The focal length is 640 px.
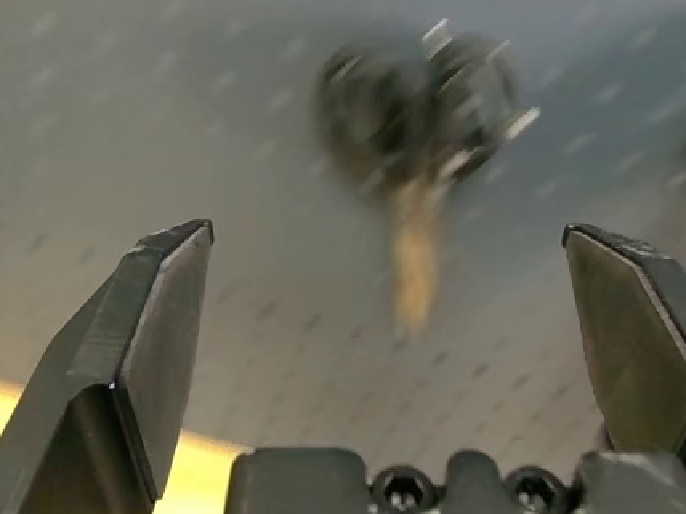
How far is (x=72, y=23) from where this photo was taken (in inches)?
9.56

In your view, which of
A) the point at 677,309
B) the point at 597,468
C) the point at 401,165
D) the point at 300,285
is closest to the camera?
the point at 597,468

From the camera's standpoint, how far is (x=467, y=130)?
0.736 feet

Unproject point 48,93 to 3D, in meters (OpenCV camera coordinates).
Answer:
(-0.125, -0.069, 0.263)

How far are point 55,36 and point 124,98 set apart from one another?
3.5 cm

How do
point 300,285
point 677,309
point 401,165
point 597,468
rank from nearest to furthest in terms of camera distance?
point 597,468, point 677,309, point 401,165, point 300,285

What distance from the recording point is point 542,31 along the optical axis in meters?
0.23

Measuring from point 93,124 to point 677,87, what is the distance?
240 mm

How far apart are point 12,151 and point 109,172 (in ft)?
0.14

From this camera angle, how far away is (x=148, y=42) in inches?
9.67

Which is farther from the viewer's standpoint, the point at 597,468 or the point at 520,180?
the point at 520,180

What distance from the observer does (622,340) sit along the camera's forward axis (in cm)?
9.9

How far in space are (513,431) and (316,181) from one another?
207 millimetres

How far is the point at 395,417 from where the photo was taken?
38.4cm

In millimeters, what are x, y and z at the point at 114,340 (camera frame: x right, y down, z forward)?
(-31, 11, 88)

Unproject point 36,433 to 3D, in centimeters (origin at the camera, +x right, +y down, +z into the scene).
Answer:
(-3.5, 2.0, 7.4)

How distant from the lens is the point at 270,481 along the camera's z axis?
0.203 feet

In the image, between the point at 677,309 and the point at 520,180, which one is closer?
the point at 677,309

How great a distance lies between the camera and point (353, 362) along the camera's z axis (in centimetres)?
35.6

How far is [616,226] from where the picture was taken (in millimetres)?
284

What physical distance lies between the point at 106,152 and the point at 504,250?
0.19 metres

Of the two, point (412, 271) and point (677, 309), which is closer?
point (677, 309)

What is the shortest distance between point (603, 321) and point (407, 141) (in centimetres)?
13.3
